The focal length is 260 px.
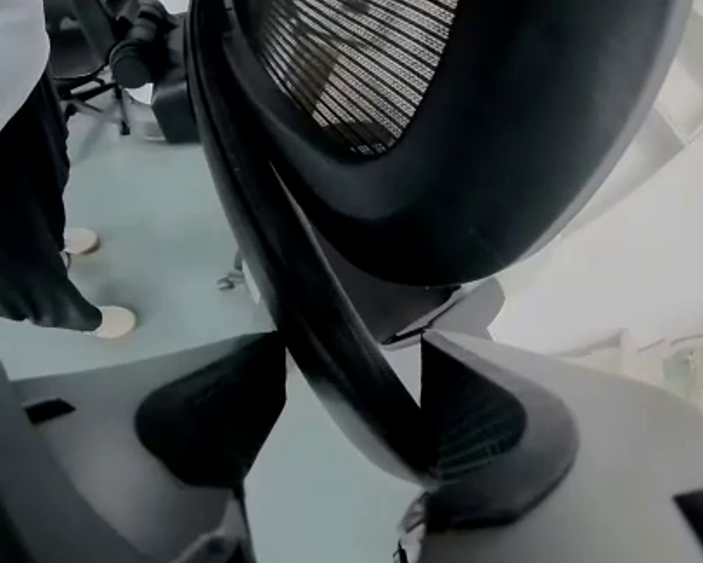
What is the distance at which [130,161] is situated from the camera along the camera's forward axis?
2.983ft

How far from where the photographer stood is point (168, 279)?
863 millimetres

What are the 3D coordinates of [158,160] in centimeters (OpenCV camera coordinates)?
(-90.9, -51.1, 96.1)

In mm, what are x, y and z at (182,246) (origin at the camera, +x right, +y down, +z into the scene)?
(-652, -106, 911)

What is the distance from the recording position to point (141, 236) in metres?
0.860

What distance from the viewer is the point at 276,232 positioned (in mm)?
97

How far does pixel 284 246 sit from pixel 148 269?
3.412ft

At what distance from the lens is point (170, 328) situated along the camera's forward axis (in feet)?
2.700

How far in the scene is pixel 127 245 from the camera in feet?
2.726

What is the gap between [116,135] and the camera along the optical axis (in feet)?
2.980

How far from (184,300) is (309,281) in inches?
37.89

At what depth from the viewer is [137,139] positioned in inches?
37.23

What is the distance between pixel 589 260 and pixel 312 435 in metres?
1.171

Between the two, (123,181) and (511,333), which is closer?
(123,181)

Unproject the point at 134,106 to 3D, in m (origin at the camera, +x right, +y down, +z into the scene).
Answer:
(-1.005, -0.719, 0.799)

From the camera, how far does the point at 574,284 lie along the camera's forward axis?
34.87 inches

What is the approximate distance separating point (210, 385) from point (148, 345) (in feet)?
3.188

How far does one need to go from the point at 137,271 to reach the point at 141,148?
640 mm

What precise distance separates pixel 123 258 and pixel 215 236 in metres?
0.369

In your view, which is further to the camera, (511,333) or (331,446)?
(511,333)
